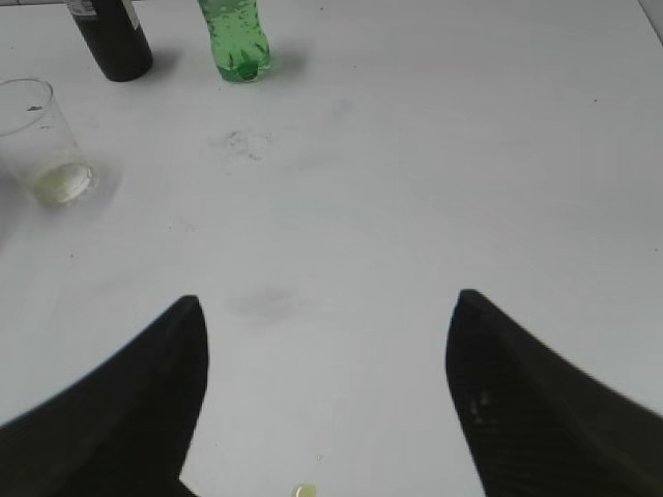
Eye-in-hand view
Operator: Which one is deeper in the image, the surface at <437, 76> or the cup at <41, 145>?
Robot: The surface at <437, 76>
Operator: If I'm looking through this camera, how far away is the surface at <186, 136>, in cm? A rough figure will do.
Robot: 50cm
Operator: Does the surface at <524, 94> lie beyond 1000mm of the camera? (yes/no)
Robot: No
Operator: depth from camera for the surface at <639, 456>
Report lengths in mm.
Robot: 62mm
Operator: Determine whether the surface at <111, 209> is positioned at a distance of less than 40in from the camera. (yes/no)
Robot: Yes
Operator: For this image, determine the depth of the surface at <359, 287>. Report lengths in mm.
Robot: 380mm
